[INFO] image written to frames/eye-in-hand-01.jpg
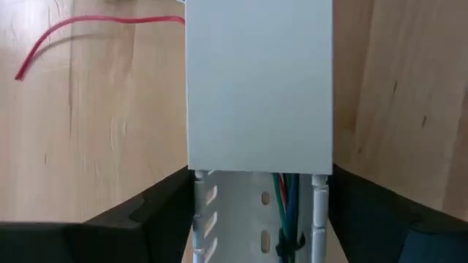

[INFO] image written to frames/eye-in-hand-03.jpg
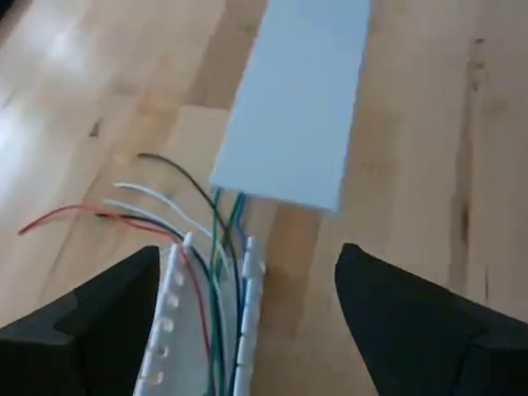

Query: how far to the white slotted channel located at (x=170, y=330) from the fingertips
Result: 5.2 in
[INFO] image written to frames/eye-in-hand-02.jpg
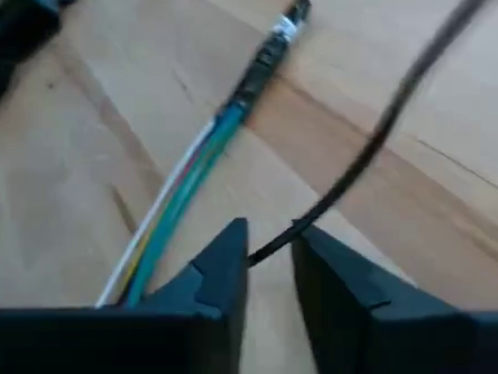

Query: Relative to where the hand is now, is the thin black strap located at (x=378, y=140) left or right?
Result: right
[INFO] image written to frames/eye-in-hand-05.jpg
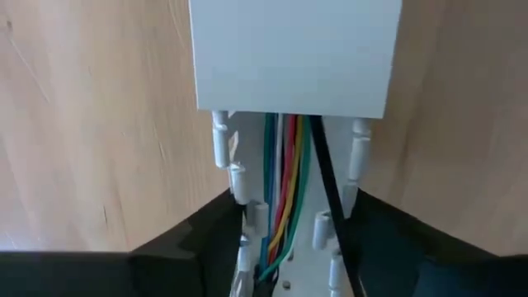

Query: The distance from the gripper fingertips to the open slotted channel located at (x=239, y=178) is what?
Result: 1.3 in
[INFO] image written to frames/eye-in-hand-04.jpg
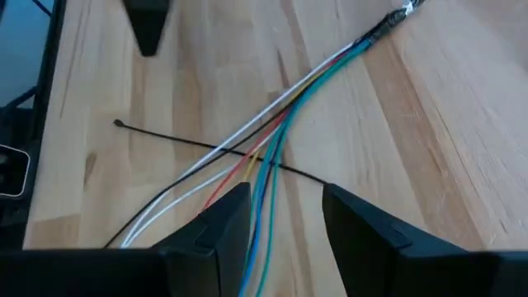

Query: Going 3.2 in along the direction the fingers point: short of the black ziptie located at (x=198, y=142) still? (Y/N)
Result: Y
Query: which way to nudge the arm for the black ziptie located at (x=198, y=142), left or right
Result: left
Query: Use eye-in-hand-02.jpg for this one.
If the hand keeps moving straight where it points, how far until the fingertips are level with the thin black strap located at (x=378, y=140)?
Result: 1.4 in
